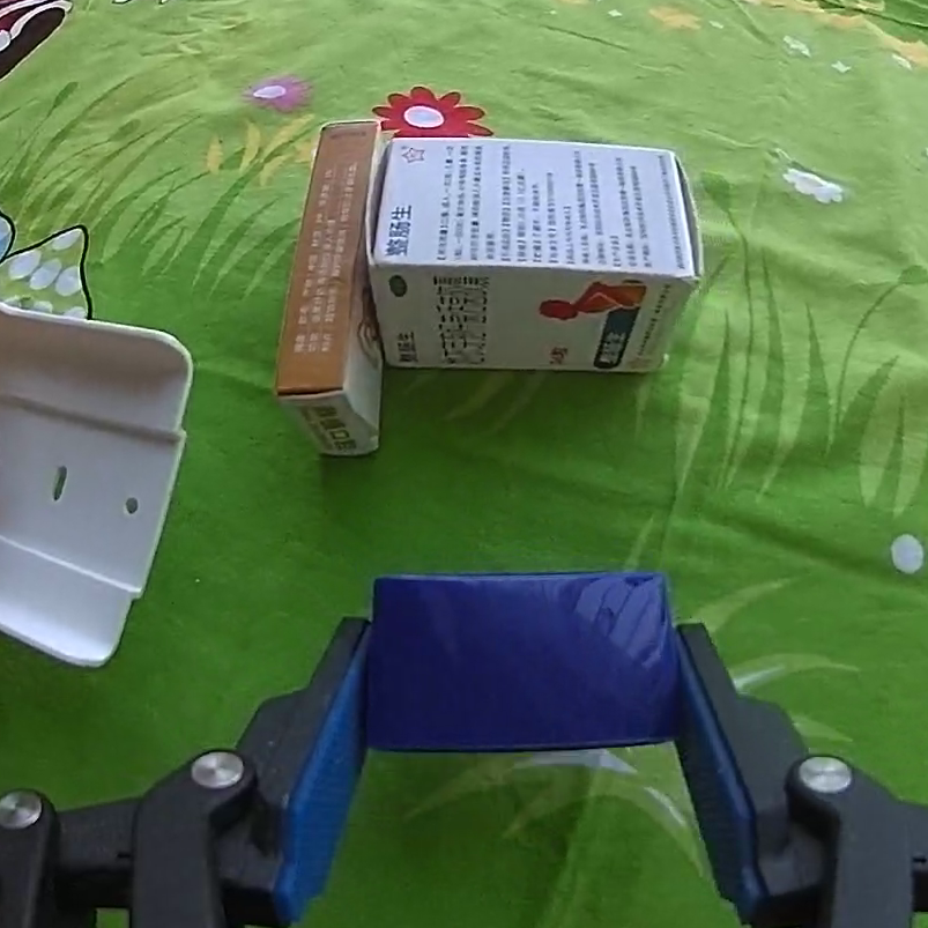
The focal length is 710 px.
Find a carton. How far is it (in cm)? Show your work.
Pixel: (511, 250)
Endpoints: (371, 252), (700, 257)
Span in pixels = sqrt((700 - 371)^2 + (257 - 252)^2) = 329 px
Physical span ≈ 6.7 cm
Depth = focal length * physical span / span in pixels = 710 * 6.7 / 329 = 14.5 cm
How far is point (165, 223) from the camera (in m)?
0.188
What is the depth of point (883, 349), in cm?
18.4
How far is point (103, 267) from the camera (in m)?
0.179
